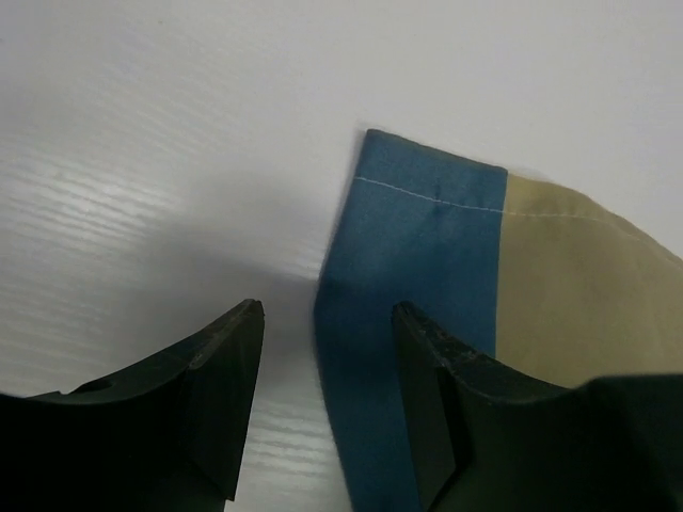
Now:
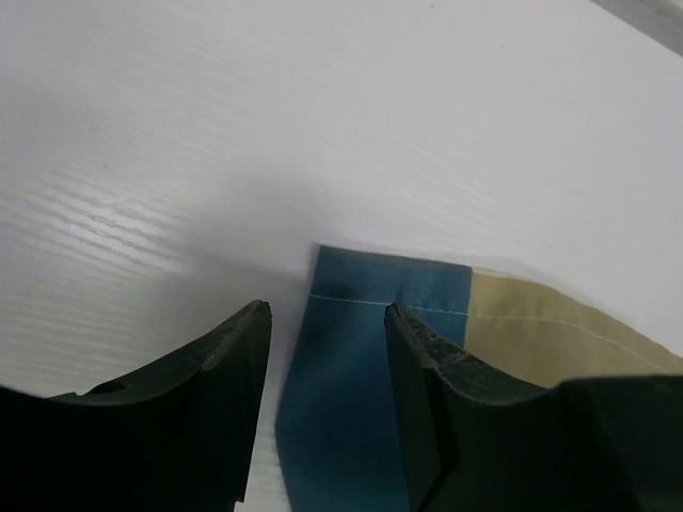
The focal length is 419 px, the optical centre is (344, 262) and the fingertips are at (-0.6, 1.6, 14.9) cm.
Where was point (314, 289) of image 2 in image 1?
[360, 172]
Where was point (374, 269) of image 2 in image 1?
[416, 159]
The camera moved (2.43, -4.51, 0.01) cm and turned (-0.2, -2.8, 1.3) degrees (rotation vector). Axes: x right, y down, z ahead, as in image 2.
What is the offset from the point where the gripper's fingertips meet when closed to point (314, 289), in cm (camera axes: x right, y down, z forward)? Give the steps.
Match in image 1: (360, 172)
Lens distortion: small
Corrected for the turn = (360, 172) rotated by (0.2, 2.8, -1.3) degrees = (379, 170)
Shift in y = 170 − 289 = -119 px
Pixels from centre = 170 − 262 = -92 px
Depth = (focal length × move down − pixels from centre × move ahead) / shift = (419 × (-4.51) − (-92) × 0.01) / (-119) = (-1889.69 − (-0.92)) / (-119) = -1888.77 / (-119) = 15.9 cm
Right of the camera = (x − centre x) × depth / focal length = (314 − 344) × 15.9 / 419 = -1.1 cm
Down from the camera = (y − centre y) × depth / focal length = (289 − 262) × 15.9 / 419 = 1.0 cm
Offset = (right, down, depth) − fingertips = (-1.1, 1.0, 15.9) − (-0.6, 1.6, 14.9) = (-0.5, -0.6, 1.0) cm
Between the fingers? maybe
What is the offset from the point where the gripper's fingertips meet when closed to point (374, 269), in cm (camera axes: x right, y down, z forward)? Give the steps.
Match in image 1: (416, 159)
Lens distortion: small
Corrected for the turn = (416, 159) rotated by (0.2, 2.8, -1.3) degrees = (435, 155)
Shift in y = 155 − 269 = -114 px
Pixels from centre = 155 − 262 = -107 px
Depth = (focal length × move down − pixels from centre × move ahead) / shift = (419 × (-4.51) − (-107) × 0.01) / (-114) = (-1889.69 − (-1.07)) / (-114) = -1888.62 / (-114) = 16.6 cm
Right of the camera = (x − centre x) × depth / focal length = (374 − 344) × 16.6 / 419 = 1.2 cm
Down from the camera = (y − centre y) × depth / focal length = (269 − 262) × 16.6 / 419 = 0.3 cm
Offset = (right, down, depth) − fingertips = (1.2, 0.3, 16.6) − (-0.6, 1.6, 14.9) = (1.8, -1.3, 1.7) cm
Between the fingers? no
